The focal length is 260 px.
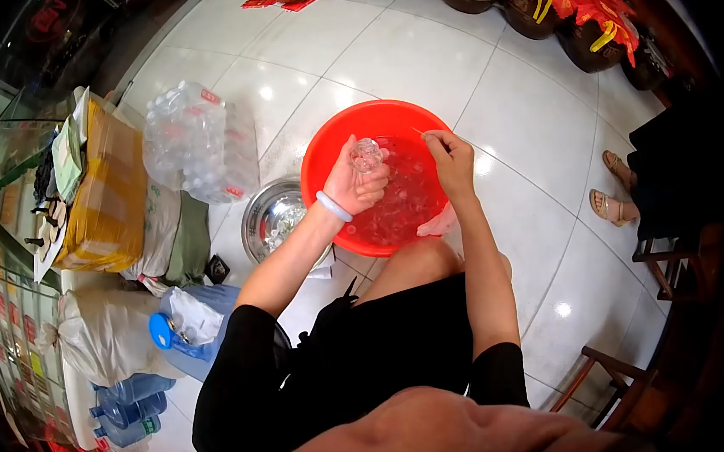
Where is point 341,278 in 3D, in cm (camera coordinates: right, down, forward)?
(-6.6, 16.9, 83.3)

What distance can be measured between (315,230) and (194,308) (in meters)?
0.45

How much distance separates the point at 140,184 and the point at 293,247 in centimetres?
62.9

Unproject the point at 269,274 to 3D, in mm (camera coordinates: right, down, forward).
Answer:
(-133, 71, 360)

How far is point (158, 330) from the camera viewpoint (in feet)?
1.70

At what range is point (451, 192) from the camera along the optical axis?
0.33 m

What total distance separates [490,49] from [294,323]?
1396 millimetres

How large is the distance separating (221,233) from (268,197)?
28.1 cm

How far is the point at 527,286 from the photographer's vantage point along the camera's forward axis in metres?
0.73

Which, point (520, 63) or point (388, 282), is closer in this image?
point (388, 282)

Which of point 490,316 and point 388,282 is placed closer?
point 490,316

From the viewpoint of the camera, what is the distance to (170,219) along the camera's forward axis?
732 mm

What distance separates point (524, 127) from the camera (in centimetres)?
79.2

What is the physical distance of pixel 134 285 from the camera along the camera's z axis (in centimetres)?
68.7

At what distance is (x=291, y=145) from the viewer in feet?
3.06

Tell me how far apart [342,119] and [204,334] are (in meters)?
0.62

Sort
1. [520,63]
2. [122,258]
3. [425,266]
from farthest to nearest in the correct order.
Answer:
[520,63] → [122,258] → [425,266]

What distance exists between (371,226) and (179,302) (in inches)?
22.84

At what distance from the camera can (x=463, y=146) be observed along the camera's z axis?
319mm

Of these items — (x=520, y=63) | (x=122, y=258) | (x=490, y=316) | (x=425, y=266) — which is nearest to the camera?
(x=490, y=316)

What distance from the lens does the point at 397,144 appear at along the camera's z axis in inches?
27.08

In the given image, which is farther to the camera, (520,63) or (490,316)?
(520,63)

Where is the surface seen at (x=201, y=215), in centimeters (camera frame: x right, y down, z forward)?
(-63.2, -4.3, 89.9)
